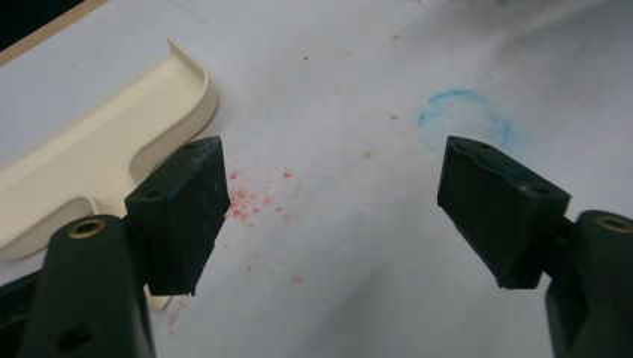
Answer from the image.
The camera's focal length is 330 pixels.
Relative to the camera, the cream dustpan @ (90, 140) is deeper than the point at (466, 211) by 13.9 cm.
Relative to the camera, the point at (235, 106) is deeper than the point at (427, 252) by 7.6 cm.
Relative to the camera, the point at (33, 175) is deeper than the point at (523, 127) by 6.1 cm.
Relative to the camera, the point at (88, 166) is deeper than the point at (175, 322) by 6.9 cm.
